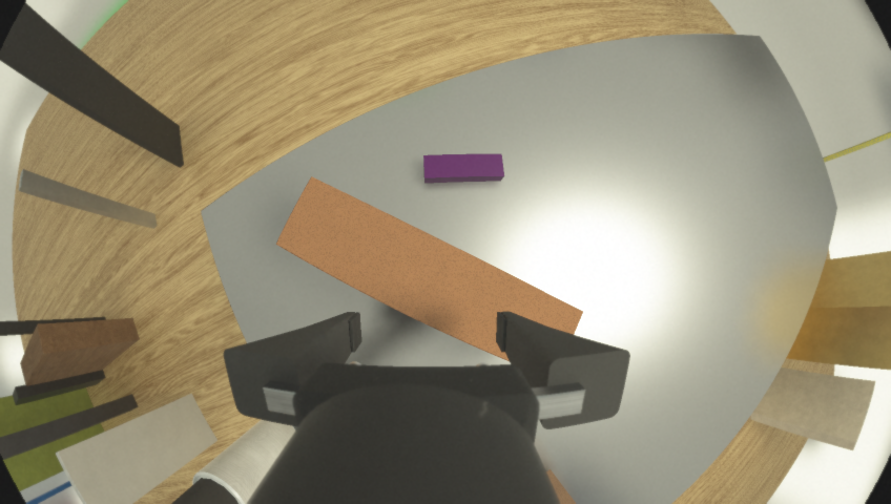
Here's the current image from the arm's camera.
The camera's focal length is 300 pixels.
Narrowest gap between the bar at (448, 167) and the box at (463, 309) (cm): 5.7 cm
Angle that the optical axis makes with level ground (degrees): 83 degrees
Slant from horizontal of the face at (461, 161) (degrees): 0 degrees
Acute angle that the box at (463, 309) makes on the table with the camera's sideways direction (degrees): 26 degrees
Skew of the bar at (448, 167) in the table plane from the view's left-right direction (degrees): 4 degrees
